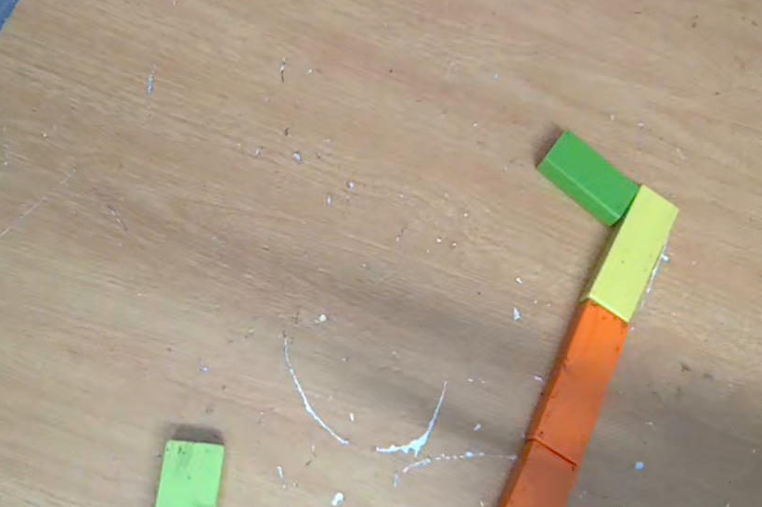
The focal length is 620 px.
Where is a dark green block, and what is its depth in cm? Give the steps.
Position in the image: (587, 177)
Edge pixels: (550, 147), (628, 211)
Apparent span = √((628 - 550)² + (211 - 147)²) = 101 px
Actual span ≈ 6.2 cm
Distance from the camera = focal length × actual span / apparent span = 620 × 6.2 / 101 = 38.1 cm
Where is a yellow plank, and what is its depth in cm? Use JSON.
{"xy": [635, 263], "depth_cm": 39.4}
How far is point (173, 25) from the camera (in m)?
0.41
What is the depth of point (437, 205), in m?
0.40
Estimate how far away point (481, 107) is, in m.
0.43
